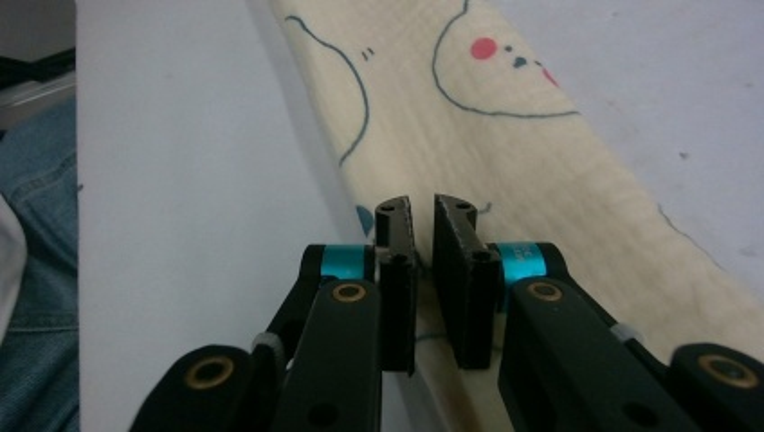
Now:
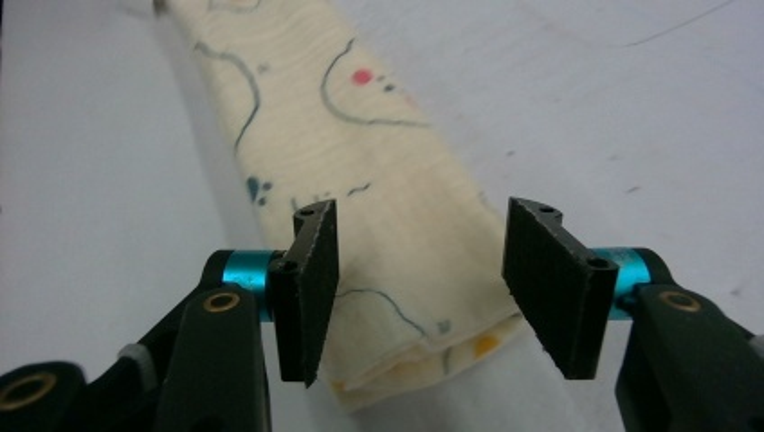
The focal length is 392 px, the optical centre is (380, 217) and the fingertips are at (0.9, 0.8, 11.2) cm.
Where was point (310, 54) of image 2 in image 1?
[417, 19]
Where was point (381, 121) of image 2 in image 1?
[508, 109]
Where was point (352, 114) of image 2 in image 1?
[471, 100]
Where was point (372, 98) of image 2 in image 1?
[496, 77]
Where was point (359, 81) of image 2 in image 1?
[479, 55]
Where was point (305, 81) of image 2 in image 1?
[410, 57]
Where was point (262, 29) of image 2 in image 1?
out of view
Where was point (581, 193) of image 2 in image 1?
out of view
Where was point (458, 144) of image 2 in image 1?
[611, 140]
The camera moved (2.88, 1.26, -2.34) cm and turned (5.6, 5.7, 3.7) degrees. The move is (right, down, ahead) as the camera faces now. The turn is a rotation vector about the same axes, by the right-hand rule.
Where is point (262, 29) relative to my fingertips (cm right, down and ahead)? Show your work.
Match in image 1: out of view, so can't triangulate
Estimated depth ~ 19.0 cm
Right of the camera = (x - centre x) * depth / focal length = (262 - 380) * 19.0 / 392 = -5.7 cm
Down from the camera = (y - centre y) * depth / focal length = (29 - 217) * 19.0 / 392 = -9.1 cm
Offset = (right, down, depth) - fingertips = (-5.7, -9.1, 19.0) - (0.9, 0.8, 11.2) = (-6.6, -9.9, 7.8) cm
Is that point where the fingertips would close? no
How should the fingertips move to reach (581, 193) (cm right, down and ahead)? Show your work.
Match in image 1: out of view, so can't triangulate
Estimated depth ~ 14.1 cm
Right of the camera = (x - centre x) * depth / focal length = (581 - 380) * 14.1 / 392 = 7.2 cm
Down from the camera = (y - centre y) * depth / focal length = (193 - 217) * 14.1 / 392 = -0.9 cm
Offset = (right, down, depth) - fingertips = (7.2, -0.9, 14.1) - (0.9, 0.8, 11.2) = (6.3, -1.7, 2.9) cm
Is that point where the fingertips would close? no
